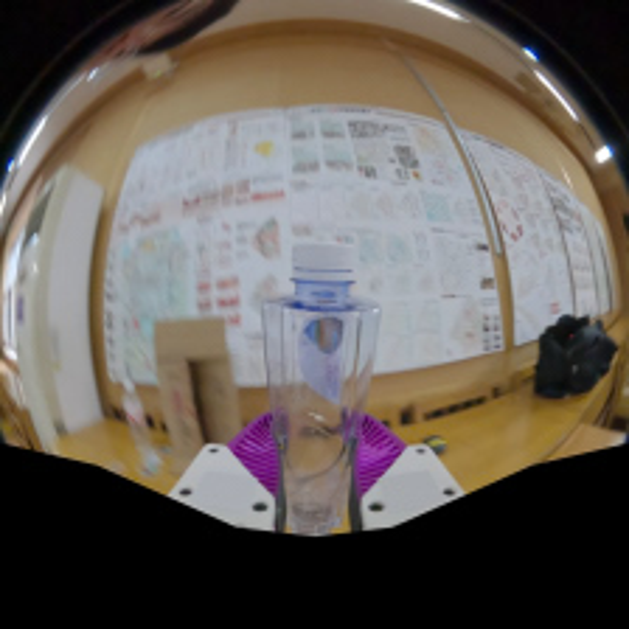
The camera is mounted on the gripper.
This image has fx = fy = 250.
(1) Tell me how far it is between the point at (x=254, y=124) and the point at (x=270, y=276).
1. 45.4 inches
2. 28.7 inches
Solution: 2
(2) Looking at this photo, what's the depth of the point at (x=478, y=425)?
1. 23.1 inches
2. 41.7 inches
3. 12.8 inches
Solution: 1
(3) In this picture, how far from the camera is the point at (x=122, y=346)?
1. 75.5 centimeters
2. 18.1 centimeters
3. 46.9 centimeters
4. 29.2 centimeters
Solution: 1
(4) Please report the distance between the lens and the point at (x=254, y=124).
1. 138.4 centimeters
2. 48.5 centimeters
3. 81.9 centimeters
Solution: 3
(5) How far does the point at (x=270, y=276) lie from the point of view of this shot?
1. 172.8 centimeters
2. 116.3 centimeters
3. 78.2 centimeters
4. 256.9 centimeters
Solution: 3
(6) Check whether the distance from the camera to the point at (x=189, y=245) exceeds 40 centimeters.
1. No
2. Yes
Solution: 2
